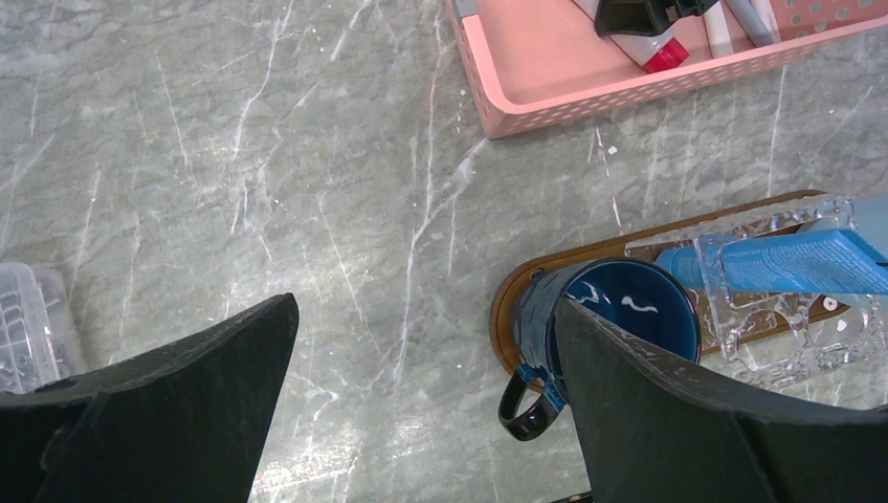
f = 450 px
- Horizontal alignment with the dark blue mug located at x=628, y=314 requires moving which way, left or right? Reply in plain English.
- To center on the dark blue mug located at x=628, y=314, the arm must translate right.
- Horizontal alignment with the tray located at x=503, y=320 requires moving which way, left or right? Reply in plain English.
- To center on the tray located at x=503, y=320, the arm must translate right.
- Horizontal alignment with the blue toothpaste tube located at x=797, y=264 requires moving which way, left or right? Reply in plain English.
- To center on the blue toothpaste tube located at x=797, y=264, the arm must translate right.
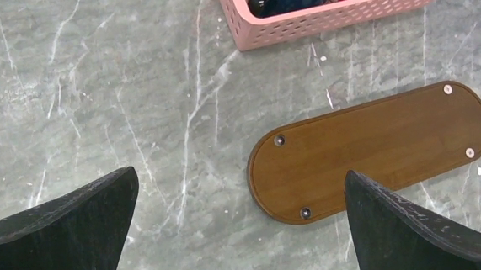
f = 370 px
- Horizontal alignment with the flat dark-brown oval wooden tray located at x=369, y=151 requires moving which way, left or right? Reply in plain English.
- To center on the flat dark-brown oval wooden tray, the arm must translate right.
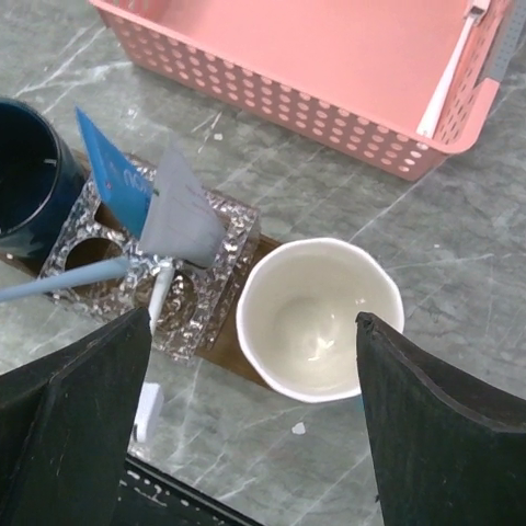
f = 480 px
- Horizontal alignment with the spare toothbrush located at x=450, y=71 requires moving which way, left or right? Reply in plain English.
- To center on the spare toothbrush located at x=450, y=71, the arm must translate right.
